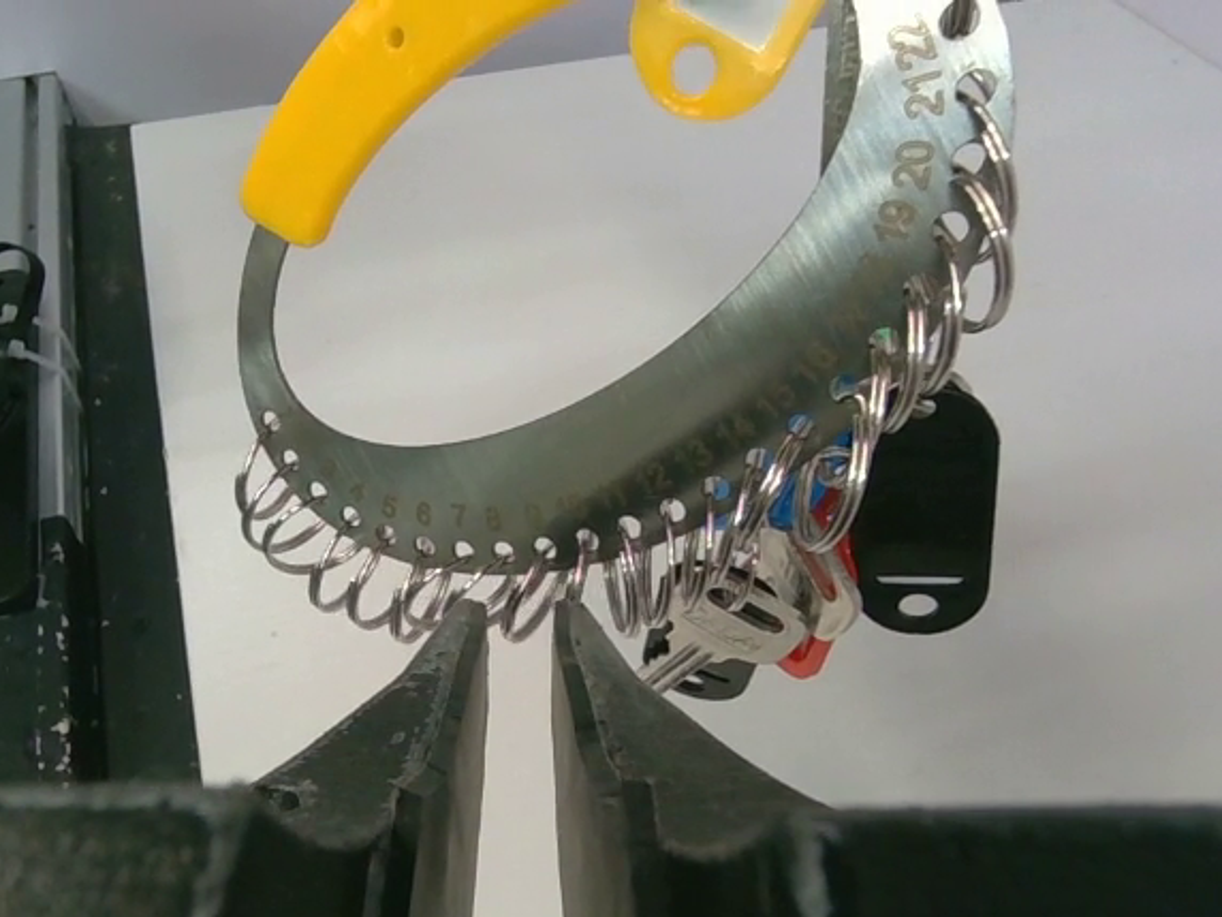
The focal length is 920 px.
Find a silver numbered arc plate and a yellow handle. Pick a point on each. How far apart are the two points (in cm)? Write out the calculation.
Silver numbered arc plate: pixel (550, 479), depth ≈ 13.5 cm
Yellow handle: pixel (757, 65), depth ≈ 11.6 cm
Difference in the image plane ≈ 5.8 cm
Depth difference = 13.5 - 11.6 = 1.9 cm
Total distance = √(difference in the image plane² + depth difference²) = √(5.8² + 1.9²) = 6.1 cm
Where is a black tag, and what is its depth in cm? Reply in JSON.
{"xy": [919, 535], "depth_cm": 13.9}
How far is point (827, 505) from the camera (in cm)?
12.8
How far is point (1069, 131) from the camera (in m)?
0.563
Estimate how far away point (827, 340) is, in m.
0.120
